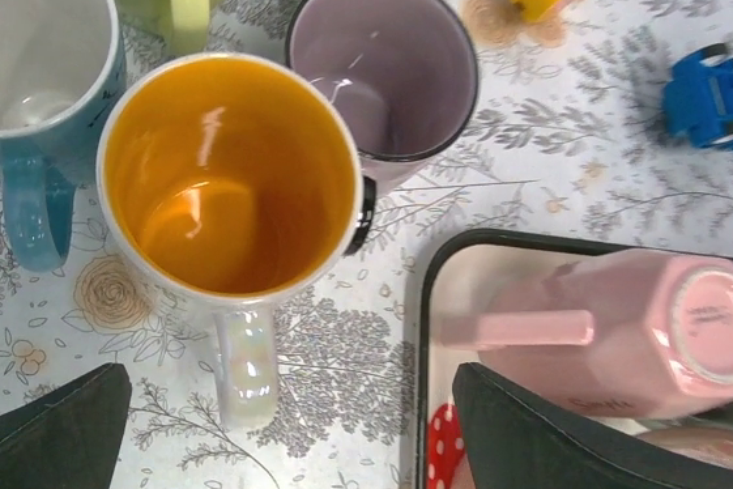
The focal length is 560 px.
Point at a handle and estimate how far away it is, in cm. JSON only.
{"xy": [37, 187], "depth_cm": 20.3}
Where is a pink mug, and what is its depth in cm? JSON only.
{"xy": [629, 334], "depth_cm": 22.6}
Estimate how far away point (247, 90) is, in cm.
20.6
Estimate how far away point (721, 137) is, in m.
0.342
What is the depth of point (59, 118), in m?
0.191
